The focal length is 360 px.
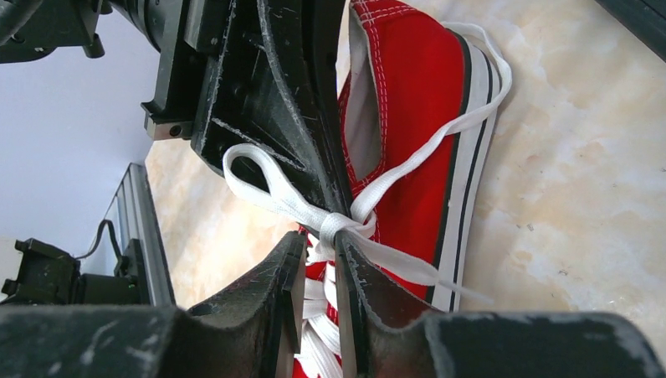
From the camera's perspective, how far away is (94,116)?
0.604 metres

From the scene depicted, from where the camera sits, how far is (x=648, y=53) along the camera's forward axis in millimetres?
146

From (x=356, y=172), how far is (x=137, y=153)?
617 mm

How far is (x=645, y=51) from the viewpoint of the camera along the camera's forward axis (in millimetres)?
146

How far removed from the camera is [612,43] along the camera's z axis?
15.5cm

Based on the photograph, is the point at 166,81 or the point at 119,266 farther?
the point at 119,266

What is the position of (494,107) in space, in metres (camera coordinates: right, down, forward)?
(0.076, -0.038, 0.172)

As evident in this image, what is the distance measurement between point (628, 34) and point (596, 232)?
0.279 ft

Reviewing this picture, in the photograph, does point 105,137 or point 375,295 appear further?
point 105,137

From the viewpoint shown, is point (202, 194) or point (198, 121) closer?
point (198, 121)

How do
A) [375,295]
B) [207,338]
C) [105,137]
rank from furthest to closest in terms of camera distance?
[105,137] > [375,295] > [207,338]

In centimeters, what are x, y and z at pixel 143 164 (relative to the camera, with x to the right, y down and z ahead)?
(-36.6, -4.7, 68.9)

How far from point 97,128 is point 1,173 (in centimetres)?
16.5

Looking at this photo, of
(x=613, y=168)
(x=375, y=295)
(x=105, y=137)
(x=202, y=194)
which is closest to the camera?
(x=375, y=295)

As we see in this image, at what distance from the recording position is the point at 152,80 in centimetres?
61.5

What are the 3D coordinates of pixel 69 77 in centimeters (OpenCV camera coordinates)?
(-41.6, -17.5, 55.6)

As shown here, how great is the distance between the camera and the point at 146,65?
0.599 meters

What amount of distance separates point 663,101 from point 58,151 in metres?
0.759

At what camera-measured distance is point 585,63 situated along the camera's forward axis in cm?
16.1

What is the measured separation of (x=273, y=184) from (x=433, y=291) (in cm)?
8.3

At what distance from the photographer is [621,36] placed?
0.154m

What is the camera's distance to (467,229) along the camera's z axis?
0.173 metres

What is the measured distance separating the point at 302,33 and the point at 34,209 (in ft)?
2.374
